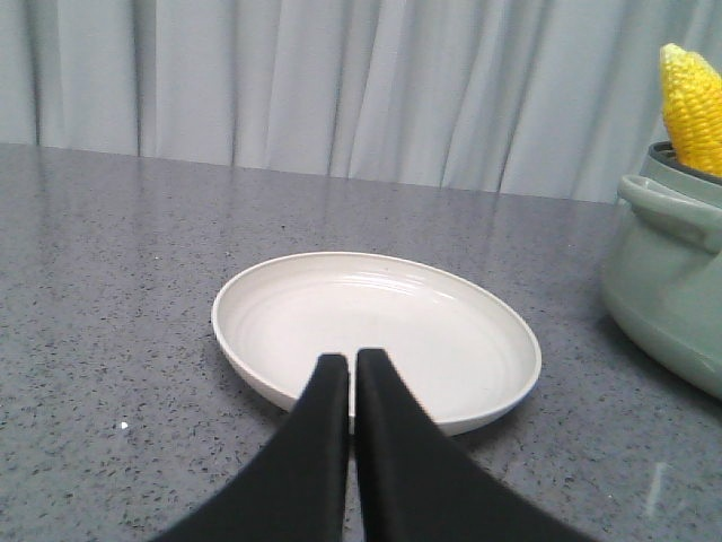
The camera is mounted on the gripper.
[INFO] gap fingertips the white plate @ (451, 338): 10 inches
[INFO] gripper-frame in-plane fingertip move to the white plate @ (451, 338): right 3 inches and down 5 inches
